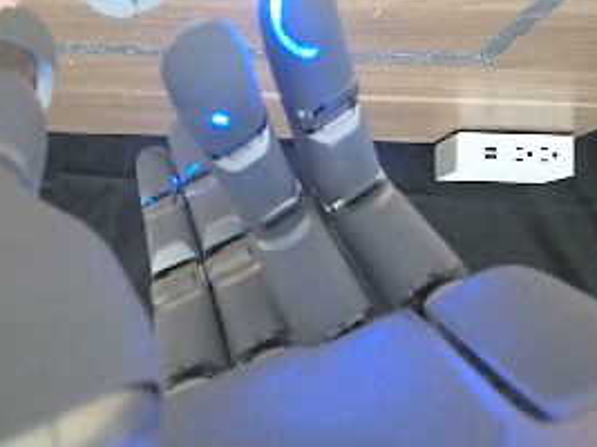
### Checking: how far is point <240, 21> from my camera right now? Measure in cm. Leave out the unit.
33.6

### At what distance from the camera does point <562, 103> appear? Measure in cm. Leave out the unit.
51.1

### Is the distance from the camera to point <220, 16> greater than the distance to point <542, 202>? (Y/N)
N

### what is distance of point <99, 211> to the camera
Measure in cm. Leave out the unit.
61.7

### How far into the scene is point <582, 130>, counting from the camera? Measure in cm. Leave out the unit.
60.1

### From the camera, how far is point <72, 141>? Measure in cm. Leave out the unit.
62.0

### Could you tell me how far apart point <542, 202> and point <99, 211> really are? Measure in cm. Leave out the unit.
56.7

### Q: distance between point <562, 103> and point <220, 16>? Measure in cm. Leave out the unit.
35.6

